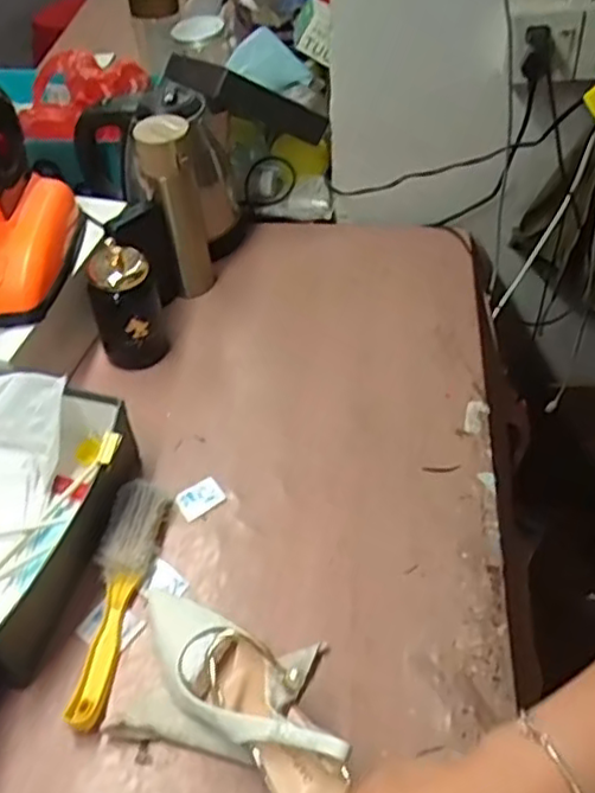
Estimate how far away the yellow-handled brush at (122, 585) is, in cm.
67.5
